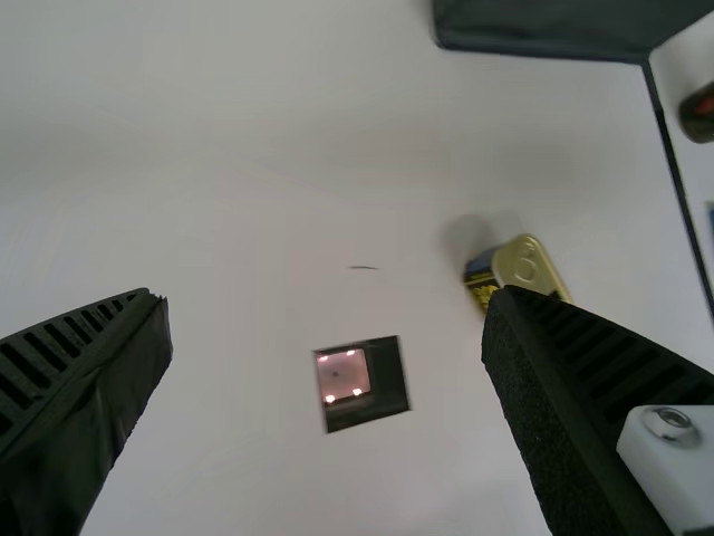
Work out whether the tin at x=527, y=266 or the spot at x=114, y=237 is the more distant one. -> tin at x=527, y=266
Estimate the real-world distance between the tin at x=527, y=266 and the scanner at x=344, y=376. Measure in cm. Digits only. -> 16.8
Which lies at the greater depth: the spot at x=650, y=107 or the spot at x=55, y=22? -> spot at x=650, y=107
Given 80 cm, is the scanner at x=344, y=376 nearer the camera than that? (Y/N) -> Y
